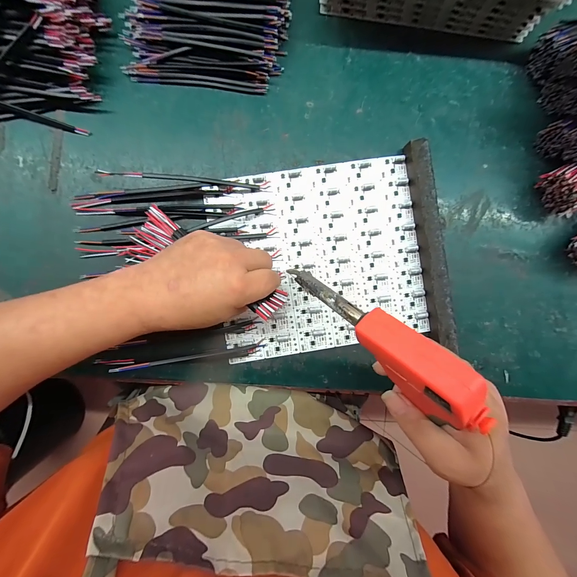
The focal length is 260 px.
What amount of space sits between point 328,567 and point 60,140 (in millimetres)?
450

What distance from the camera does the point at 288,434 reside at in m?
0.262

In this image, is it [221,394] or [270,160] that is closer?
[221,394]

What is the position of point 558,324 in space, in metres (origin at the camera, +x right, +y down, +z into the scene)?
(0.319, 0.042, 0.318)

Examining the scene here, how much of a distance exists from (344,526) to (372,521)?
0.028 m

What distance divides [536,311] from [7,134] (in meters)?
0.631

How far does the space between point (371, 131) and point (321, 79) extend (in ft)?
0.272

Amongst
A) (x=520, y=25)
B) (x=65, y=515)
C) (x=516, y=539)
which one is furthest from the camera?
(x=520, y=25)

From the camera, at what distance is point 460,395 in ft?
0.502

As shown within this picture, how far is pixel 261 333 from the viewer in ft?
0.970

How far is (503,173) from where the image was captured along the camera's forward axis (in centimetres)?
31.4

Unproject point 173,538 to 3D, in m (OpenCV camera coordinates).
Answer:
(-0.068, 0.147, 0.155)

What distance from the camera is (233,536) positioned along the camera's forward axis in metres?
0.169

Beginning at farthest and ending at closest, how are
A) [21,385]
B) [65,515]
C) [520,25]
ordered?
[520,25], [21,385], [65,515]

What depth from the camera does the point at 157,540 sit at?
0.499ft

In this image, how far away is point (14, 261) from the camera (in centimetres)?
28.0

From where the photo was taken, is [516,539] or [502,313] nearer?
[516,539]

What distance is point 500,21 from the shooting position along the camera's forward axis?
0.303 meters

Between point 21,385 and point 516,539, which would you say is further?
point 516,539

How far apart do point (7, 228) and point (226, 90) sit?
0.923 feet

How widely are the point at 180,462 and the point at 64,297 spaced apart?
0.151 m

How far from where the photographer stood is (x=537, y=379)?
0.316 metres

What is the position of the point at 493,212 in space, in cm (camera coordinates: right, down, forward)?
(24.2, -9.0, 31.5)
